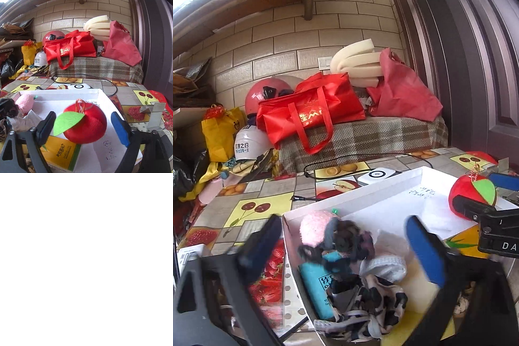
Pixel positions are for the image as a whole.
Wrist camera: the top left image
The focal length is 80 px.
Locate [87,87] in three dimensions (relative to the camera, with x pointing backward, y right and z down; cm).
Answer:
(-35.7, 0.5, 0.5)

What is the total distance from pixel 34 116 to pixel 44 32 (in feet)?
3.426

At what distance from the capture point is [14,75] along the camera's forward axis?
0.671 m

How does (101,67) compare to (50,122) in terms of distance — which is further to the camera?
(101,67)

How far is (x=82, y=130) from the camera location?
0.089 metres

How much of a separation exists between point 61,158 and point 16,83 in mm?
539

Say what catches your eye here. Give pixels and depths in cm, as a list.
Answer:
- red plush apple (88, 122): 9.4 cm

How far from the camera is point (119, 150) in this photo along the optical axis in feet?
0.391

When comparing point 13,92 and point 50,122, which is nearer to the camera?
point 50,122

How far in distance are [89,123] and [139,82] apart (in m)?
0.614

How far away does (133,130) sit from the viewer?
65mm

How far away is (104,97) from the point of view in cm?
23.7

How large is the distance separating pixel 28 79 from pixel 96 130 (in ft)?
1.814

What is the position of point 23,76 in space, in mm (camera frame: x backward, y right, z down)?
(-621, -606, -108)

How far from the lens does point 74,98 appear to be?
27.0 centimetres

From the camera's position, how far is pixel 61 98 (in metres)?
0.261

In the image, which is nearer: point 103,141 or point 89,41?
point 103,141

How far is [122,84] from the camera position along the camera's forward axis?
435mm
